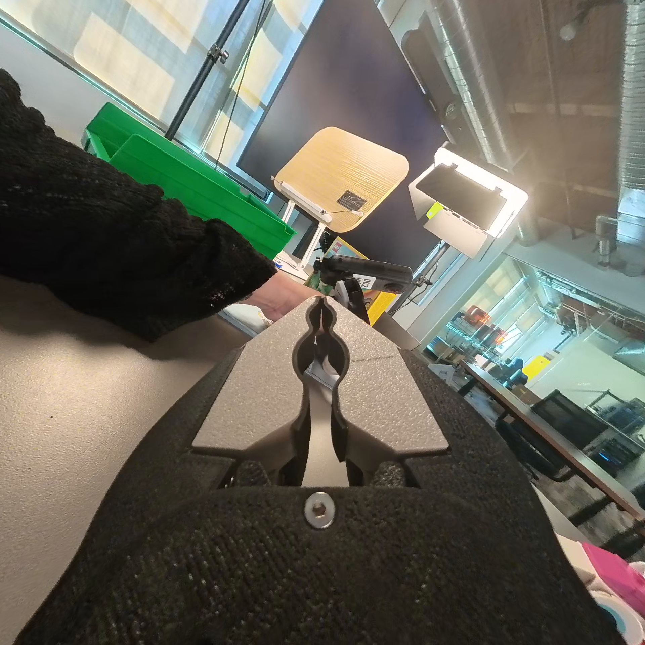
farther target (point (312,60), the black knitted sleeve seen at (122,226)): Point (312,60)
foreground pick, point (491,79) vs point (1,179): Point (1,179)
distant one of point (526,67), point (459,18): Point (526,67)
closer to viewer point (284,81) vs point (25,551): Point (25,551)
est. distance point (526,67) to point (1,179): 13.2 feet
